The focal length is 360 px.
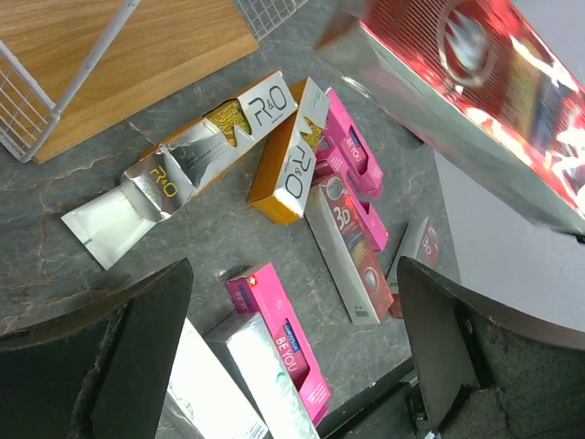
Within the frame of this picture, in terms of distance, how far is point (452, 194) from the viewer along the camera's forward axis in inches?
33.83

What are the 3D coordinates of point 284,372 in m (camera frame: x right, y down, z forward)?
(-0.012, 0.139, 0.327)

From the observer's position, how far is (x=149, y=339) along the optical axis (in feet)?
0.344

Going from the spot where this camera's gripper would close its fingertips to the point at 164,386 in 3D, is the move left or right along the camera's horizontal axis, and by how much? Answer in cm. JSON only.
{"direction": "left", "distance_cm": 4.2}

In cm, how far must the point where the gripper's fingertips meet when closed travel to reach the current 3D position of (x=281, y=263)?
25.8

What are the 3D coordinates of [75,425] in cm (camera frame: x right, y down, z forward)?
(-4.6, 4.2, 7.3)

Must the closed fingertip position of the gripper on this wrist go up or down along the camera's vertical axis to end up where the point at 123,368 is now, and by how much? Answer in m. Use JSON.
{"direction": "down", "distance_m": 0.019}

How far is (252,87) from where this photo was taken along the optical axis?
36.7 centimetres

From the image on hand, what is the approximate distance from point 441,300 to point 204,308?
0.260 m

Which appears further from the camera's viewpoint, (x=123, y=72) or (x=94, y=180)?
(x=123, y=72)

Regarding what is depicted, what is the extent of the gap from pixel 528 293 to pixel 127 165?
0.820 m

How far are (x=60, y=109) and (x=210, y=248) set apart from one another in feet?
0.603

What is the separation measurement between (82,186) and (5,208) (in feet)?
0.163

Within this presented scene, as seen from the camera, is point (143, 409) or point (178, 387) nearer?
point (143, 409)

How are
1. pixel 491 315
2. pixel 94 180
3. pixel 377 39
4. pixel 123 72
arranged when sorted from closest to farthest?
pixel 491 315, pixel 377 39, pixel 94 180, pixel 123 72

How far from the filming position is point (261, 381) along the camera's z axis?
30.6 cm

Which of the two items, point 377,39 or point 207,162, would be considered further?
point 207,162

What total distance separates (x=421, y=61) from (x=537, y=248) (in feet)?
2.480

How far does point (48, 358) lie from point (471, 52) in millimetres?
208

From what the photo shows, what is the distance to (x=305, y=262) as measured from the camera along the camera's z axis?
437 mm

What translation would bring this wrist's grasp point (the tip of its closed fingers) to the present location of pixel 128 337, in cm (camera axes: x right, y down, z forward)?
(-4.2, 1.2, -5.7)

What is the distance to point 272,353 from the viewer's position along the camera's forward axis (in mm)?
321

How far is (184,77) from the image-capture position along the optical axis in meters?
0.340

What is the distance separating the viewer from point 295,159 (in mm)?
395

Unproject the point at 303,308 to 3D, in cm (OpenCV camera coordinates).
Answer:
(0.6, 10.2, 41.8)

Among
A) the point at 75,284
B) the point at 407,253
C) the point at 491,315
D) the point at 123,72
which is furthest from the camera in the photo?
the point at 407,253

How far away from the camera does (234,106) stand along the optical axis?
0.346 m
